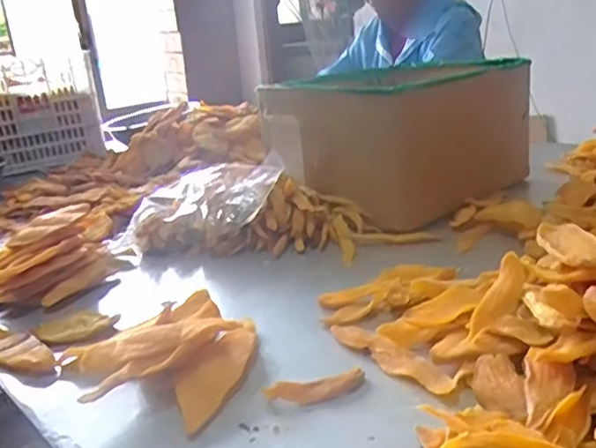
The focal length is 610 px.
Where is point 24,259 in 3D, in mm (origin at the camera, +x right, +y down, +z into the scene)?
(-346, 45, 767)

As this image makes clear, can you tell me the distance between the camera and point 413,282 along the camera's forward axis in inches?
27.23

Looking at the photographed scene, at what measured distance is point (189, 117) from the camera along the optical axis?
58.87 inches

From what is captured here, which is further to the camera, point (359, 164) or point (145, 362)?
point (359, 164)

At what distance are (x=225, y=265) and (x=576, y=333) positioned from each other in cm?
51.5

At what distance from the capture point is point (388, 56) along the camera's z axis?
185.3 cm

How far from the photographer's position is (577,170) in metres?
1.106

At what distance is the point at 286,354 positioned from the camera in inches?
23.96

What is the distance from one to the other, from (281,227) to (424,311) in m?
0.327

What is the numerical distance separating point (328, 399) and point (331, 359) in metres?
0.084

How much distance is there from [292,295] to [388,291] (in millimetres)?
124

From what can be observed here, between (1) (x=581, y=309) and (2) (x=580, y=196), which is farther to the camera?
(2) (x=580, y=196)

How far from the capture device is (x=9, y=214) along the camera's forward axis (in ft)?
3.717

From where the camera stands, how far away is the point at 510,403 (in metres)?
0.474

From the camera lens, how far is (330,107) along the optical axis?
3.115ft

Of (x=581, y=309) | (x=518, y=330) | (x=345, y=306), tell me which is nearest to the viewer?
(x=581, y=309)

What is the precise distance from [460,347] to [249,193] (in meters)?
0.450

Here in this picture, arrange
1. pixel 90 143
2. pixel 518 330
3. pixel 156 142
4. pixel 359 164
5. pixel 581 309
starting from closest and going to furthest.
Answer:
pixel 581 309
pixel 518 330
pixel 359 164
pixel 156 142
pixel 90 143

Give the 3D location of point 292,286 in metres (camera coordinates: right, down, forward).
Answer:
(-0.007, 0.079, 0.769)

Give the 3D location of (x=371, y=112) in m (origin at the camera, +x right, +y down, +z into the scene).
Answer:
(0.110, -0.167, 0.908)

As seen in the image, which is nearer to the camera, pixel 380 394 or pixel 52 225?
pixel 380 394

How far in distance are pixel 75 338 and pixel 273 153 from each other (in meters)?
0.442

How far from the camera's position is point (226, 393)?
1.762 feet
